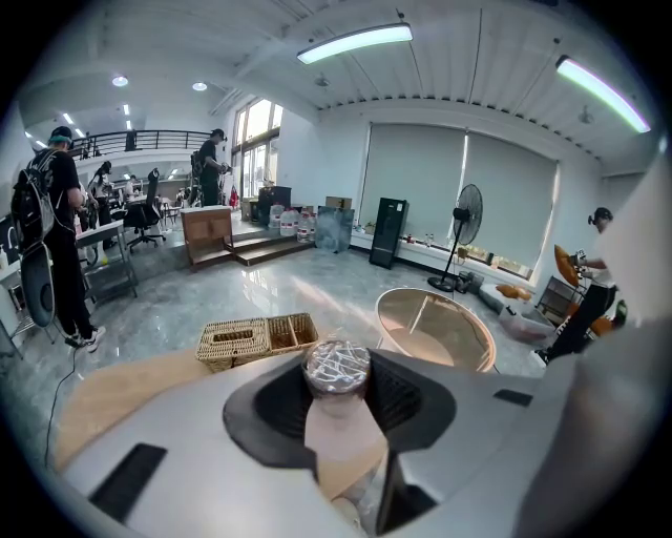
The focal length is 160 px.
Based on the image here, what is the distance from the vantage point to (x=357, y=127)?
275.7cm

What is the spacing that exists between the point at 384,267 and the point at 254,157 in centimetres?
637.1

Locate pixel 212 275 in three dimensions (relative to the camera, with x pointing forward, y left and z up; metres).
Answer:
(1.793, 1.641, -0.078)

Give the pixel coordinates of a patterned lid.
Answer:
(336, 367)

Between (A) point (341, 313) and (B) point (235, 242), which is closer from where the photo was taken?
(A) point (341, 313)

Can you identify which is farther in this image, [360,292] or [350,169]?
[350,169]

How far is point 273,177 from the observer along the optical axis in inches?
186.60

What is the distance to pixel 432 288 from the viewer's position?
215.3 centimetres

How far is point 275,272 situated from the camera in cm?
209.6

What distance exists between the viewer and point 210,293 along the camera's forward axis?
1.475 m

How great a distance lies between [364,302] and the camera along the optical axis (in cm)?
170.2

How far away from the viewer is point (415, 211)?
279.9 cm

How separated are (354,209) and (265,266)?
2.234 metres

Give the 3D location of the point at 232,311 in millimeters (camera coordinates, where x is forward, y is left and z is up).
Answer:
(1299, 966, -387)

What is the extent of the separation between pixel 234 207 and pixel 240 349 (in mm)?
7385

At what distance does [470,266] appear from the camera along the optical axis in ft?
7.678

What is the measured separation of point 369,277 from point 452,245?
6.042 feet

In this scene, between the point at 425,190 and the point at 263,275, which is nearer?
the point at 263,275
